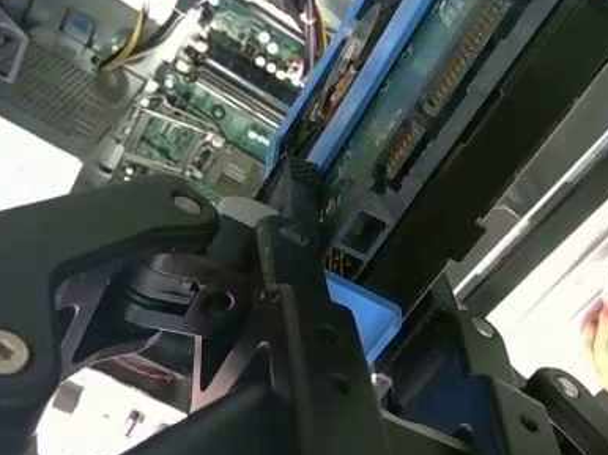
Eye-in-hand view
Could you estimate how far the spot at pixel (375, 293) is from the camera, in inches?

It's 4.9 inches away.

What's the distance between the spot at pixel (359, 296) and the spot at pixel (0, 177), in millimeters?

Around 322 millimeters, point to point.

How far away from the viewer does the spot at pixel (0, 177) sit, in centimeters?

The spot at pixel (0, 177) sits about 37.4 centimeters away.

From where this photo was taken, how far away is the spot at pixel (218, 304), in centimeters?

The spot at pixel (218, 304) sits about 10.9 centimeters away.

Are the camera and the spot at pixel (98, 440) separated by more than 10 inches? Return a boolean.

True

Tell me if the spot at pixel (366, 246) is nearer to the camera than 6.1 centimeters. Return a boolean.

False

